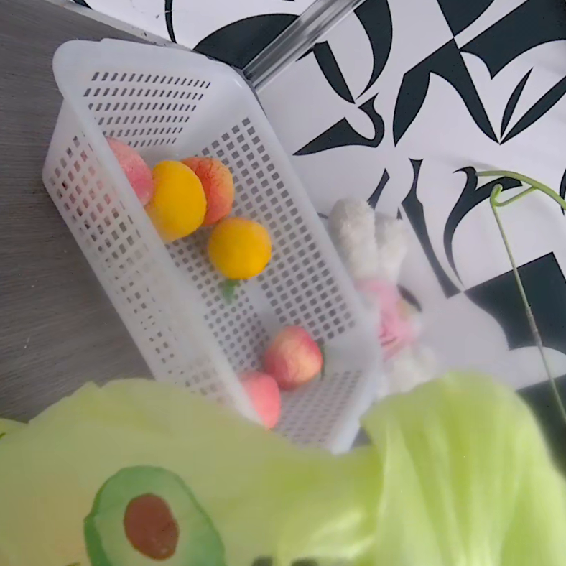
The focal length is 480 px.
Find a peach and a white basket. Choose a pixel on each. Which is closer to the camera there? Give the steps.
Peach: pixel (293, 358), depth ≈ 49.4 cm
White basket: pixel (159, 98), depth ≈ 44.6 cm
Compare the depths: 44.6 < 49.4
Closer: white basket
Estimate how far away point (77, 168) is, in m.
0.354
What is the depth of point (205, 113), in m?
0.519
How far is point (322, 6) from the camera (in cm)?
77.4
